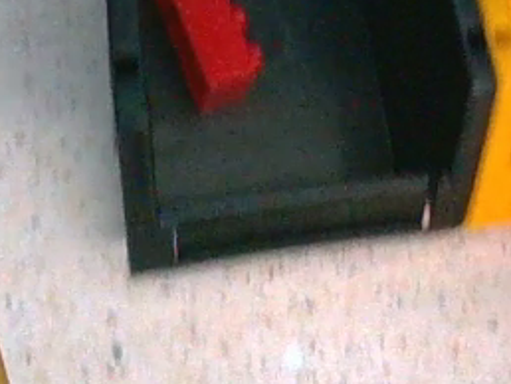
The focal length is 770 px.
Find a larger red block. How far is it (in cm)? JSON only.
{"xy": [222, 64], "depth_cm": 27.7}
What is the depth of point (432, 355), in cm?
29.8
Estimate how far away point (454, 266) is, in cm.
31.2
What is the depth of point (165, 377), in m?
0.272
